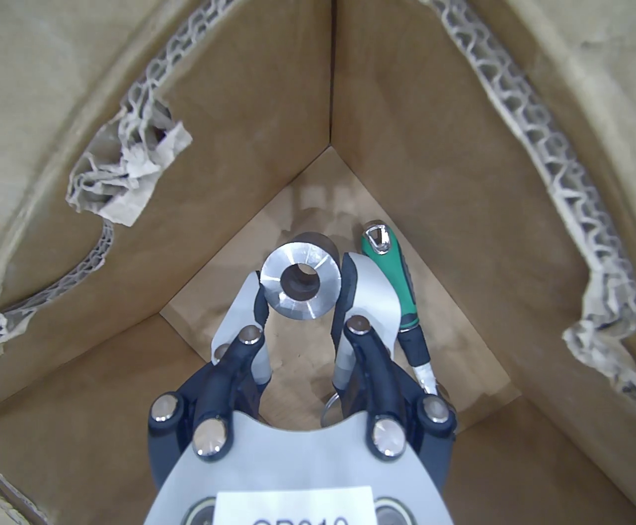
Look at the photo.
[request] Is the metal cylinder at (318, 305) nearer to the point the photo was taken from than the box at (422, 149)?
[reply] nope
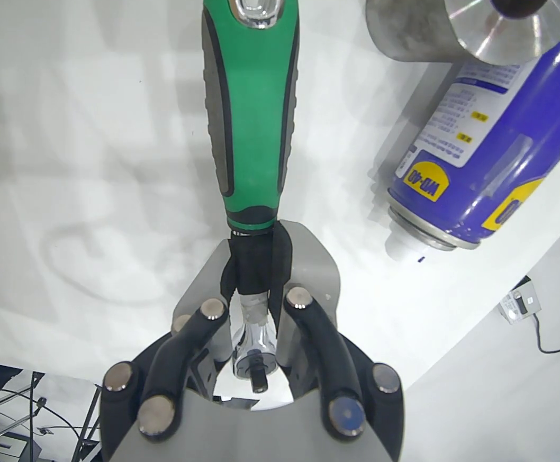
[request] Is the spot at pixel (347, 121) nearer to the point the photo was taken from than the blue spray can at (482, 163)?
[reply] nope
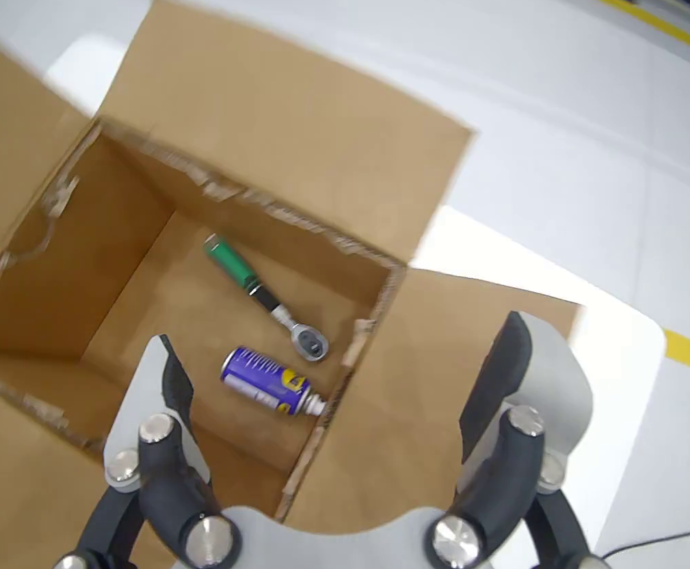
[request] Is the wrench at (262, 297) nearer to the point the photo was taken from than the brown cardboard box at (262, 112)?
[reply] nope
